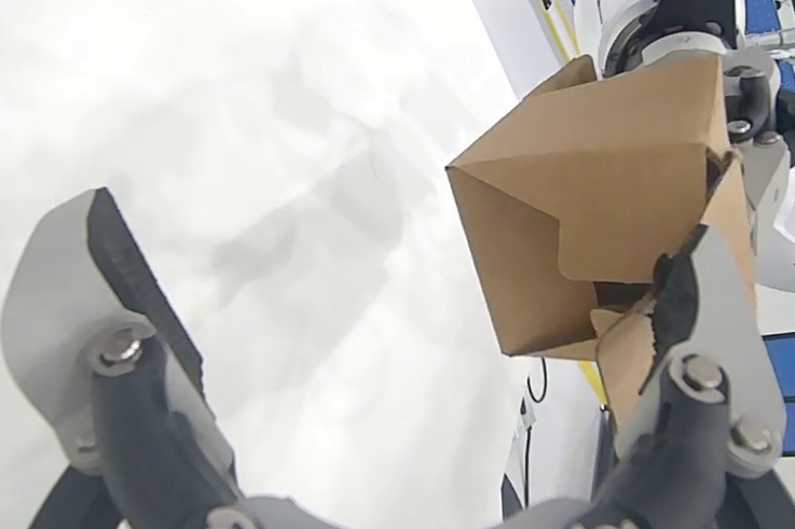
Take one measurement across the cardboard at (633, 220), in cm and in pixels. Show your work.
Actual size ≈ 8.0 cm
Opposite edges: (471, 250), (744, 200)
Size in pixels = √((744 − 471)² + (250 − 200)²) = 278 px
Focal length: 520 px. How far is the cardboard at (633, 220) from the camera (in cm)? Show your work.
Depth = focal length × actual size ÷ size in pixels = 520 × 8.0 ÷ 278 = 15.0 cm
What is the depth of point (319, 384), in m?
0.317
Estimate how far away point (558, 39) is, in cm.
300.1
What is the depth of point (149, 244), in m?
0.247
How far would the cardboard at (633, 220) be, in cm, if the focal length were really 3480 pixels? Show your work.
Depth = focal length × actual size ÷ size in pixels = 3480 × 8.0 ÷ 278 = 100.1 cm
